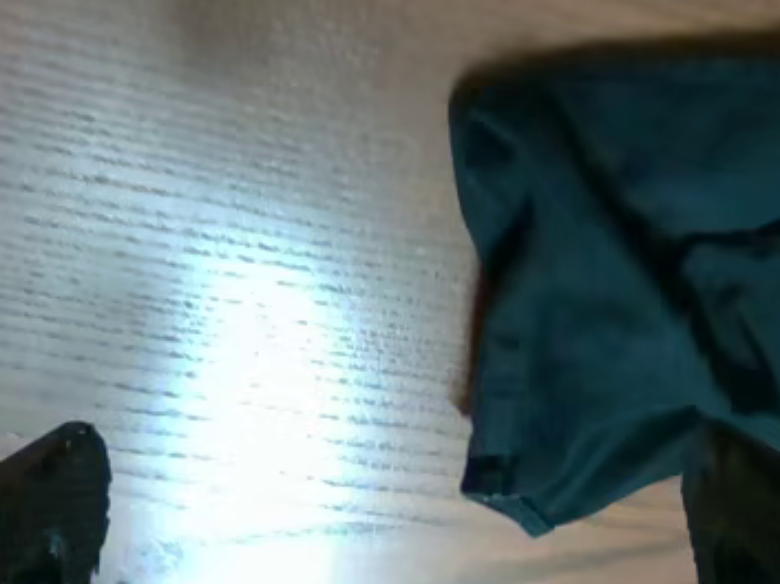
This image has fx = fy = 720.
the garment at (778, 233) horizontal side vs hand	right
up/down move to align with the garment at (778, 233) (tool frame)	down: 2.4 centimeters
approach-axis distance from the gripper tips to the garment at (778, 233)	10.6 centimeters
